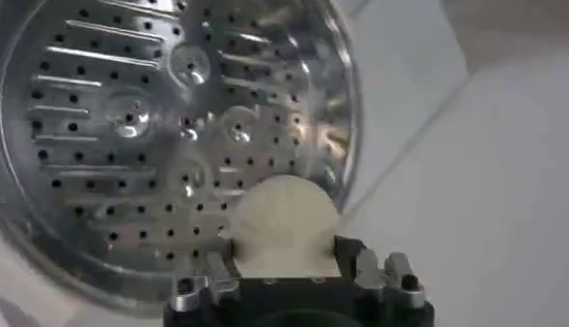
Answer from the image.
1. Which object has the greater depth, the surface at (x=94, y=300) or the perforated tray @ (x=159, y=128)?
The perforated tray @ (x=159, y=128)
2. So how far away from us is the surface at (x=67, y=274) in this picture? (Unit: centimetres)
Around 21 centimetres
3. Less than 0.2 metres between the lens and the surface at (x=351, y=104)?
No
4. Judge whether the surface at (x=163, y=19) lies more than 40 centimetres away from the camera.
No
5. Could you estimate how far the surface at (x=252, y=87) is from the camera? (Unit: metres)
Around 0.34 metres
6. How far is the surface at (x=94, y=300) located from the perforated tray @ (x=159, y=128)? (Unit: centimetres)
Around 15 centimetres
